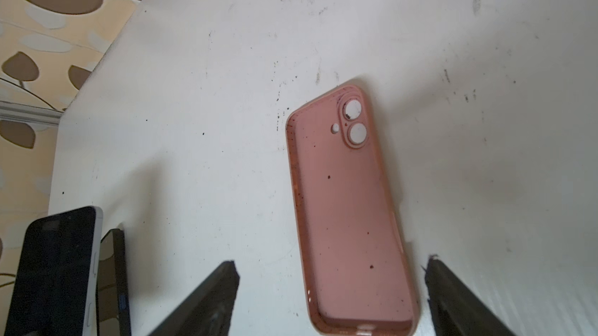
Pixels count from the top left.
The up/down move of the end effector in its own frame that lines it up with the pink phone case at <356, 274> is 59 mm down.
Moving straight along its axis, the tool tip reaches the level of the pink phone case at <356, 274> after 43 mm.
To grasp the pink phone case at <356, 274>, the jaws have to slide right.
